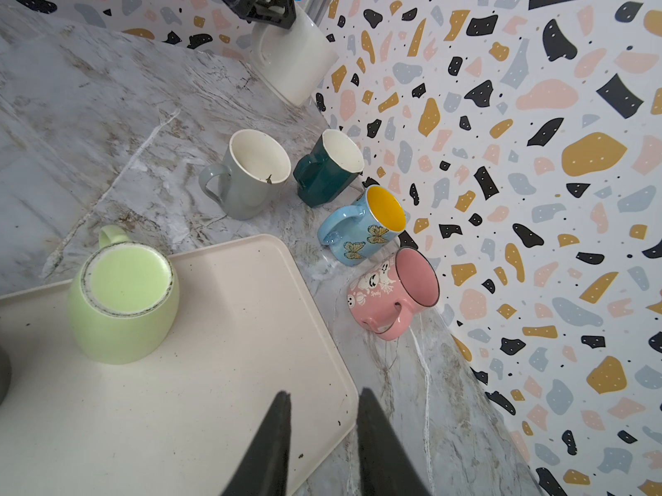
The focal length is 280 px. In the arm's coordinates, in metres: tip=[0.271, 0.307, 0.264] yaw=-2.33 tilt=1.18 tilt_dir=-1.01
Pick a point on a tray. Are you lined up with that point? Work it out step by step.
Tray: at (150, 426)
Spot straight below the gripper: (185, 445)
Error right in the image ≈ -0.033 m
Error up in the image ≈ 0.013 m
Image right, in the arm's axes = (cos(yaw), sin(yaw)) = (cos(-2.33), sin(-2.33)) = (-0.688, -0.725)
Image up, in the arm's axes = (-sin(yaw), cos(yaw)) = (0.725, -0.688)
Move = error right × image right + error up × image up = -0.033 × (-0.688, -0.725) + 0.013 × (0.725, -0.688) = (0.032, 0.015) m
Goal = tip + move = (0.271, 0.307) + (0.032, 0.015) = (0.303, 0.322) m
Distance to move = √(0.032² + 0.015²) = 0.035 m
Lined up (within 0.02 m)? 0.035 ≥ 0.02, so no
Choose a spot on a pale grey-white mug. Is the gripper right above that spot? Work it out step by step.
Pale grey-white mug: at (247, 199)
Spot straight below the gripper: (185, 445)
Error right in the image ≈ -0.003 m
Error up in the image ≈ 0.245 m
Image right, in the arm's axes = (cos(yaw), sin(yaw)) = (cos(-2.33), sin(-2.33)) = (-0.688, -0.725)
Image up, in the arm's axes = (-sin(yaw), cos(yaw)) = (0.725, -0.688)
Move = error right × image right + error up × image up = -0.003 × (-0.688, -0.725) + 0.245 × (0.725, -0.688) = (0.180, -0.166) m
Goal = tip + move = (0.271, 0.307) + (0.180, -0.166) = (0.451, 0.141) m
Distance to move = √(0.180² + (-0.166)²) = 0.245 m
Lined up (within 0.02 m)? 0.245 ≥ 0.02, so no
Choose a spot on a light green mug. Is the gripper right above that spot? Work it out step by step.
Light green mug: at (123, 298)
Spot straight below the gripper: (185, 445)
Error right in the image ≈ -0.081 m
Error up in the image ≈ 0.075 m
Image right, in the arm's axes = (cos(yaw), sin(yaw)) = (cos(-2.33), sin(-2.33)) = (-0.688, -0.725)
Image up, in the arm's axes = (-sin(yaw), cos(yaw)) = (0.725, -0.688)
Move = error right × image right + error up × image up = -0.081 × (-0.688, -0.725) + 0.075 × (0.725, -0.688) = (0.110, 0.007) m
Goal = tip + move = (0.271, 0.307) + (0.110, 0.007) = (0.381, 0.314) m
Distance to move = √(0.110² + 0.007²) = 0.110 m
Lined up (within 0.02 m)? 0.110 ≥ 0.02, so no
